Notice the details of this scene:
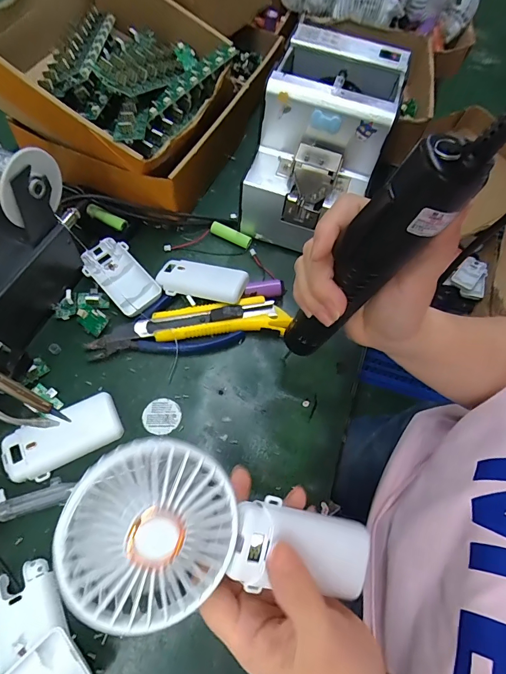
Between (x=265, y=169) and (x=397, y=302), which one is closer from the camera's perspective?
(x=397, y=302)

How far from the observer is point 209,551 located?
19.8cm

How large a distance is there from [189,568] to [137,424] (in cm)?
16.9

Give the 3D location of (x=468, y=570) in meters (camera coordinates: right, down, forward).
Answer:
(0.141, 0.154, 0.251)

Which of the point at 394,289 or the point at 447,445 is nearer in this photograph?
the point at 394,289

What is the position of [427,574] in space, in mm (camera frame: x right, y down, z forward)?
(129, 176, 282)

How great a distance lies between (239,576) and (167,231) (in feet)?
1.178

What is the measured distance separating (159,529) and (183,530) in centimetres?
1.3

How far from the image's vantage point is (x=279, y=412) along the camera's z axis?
14.10 inches

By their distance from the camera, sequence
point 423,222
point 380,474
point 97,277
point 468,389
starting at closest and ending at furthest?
point 423,222, point 468,389, point 97,277, point 380,474

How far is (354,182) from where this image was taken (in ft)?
1.291

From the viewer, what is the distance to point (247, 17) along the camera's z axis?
1.928 ft

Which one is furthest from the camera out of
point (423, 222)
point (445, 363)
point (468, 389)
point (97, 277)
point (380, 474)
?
point (380, 474)

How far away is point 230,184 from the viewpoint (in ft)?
1.625

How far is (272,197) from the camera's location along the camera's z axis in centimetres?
38.9

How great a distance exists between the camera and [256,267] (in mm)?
430

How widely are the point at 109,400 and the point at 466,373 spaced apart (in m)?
0.316

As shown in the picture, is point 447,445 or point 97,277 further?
point 97,277

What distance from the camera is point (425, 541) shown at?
297 mm

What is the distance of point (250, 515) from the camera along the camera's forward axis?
0.221 m

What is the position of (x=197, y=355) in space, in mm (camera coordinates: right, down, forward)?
(-55, 18, 379)

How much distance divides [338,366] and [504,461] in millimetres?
163

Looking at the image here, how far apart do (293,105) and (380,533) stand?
0.425 m
